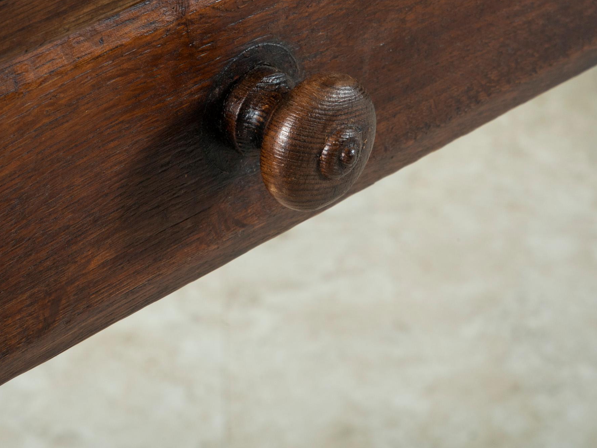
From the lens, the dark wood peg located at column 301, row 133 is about 35.7 centimeters away.
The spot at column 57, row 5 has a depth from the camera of 33.8 centimeters.
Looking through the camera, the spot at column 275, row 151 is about 35.9 centimeters away.
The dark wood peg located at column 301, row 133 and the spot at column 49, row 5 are 7.0 centimeters apart.
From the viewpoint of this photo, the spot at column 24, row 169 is 34.9 centimeters away.
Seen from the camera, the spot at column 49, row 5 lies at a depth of 33.6 centimeters.
